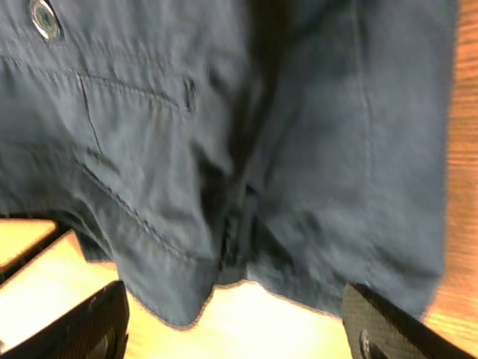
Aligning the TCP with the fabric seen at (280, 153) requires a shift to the right.
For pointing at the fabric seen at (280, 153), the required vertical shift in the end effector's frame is up.
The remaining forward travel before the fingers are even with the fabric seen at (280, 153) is 6cm.
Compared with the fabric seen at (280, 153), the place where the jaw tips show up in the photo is lower.
